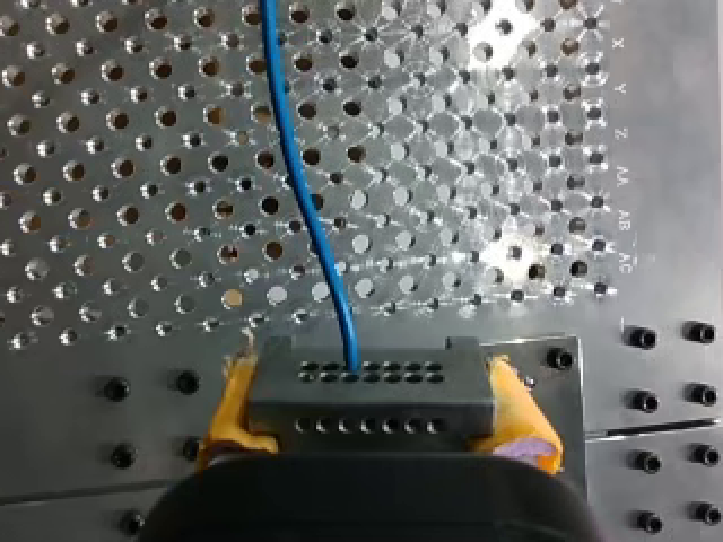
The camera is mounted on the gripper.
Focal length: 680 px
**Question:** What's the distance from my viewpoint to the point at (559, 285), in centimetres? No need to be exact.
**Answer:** In camera coordinates, the point at (559, 285) has a depth of 32 cm.

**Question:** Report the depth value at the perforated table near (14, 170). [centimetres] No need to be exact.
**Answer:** The distance from the camera to the perforated table near (14, 170) is 29 cm.

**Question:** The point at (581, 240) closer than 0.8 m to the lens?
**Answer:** Yes

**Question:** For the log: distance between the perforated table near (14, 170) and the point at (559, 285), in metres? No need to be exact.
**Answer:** The distance of the perforated table near (14, 170) from the point at (559, 285) is about 0.24 m.

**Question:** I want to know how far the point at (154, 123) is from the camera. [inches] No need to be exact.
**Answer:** The point at (154, 123) has a depth from the camera of 11 in.

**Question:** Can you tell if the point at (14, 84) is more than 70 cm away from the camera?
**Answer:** No

